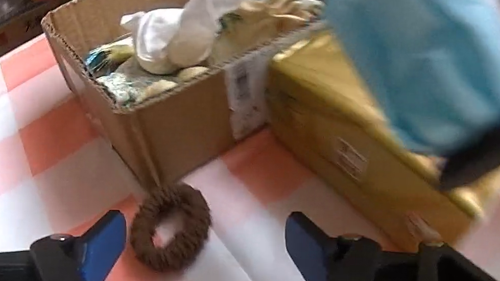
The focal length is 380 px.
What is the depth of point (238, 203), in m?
0.207
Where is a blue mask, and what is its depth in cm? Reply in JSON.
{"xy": [428, 32], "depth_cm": 7.9}
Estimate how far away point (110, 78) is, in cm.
23.8
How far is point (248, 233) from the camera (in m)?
0.194
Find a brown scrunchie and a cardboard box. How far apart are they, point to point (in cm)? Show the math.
Brown scrunchie: at (181, 252), depth ~ 17.9 cm
Cardboard box: at (326, 115), depth ~ 17.5 cm
Gap in the image plane ~ 9.6 cm
Depth gap = 17.9 - 17.5 = 0.4 cm
Straight-line distance = sqrt(gap in the image plane**2 + depth gap**2) = sqrt(9.6**2 + 0.4**2) = 9.6 cm
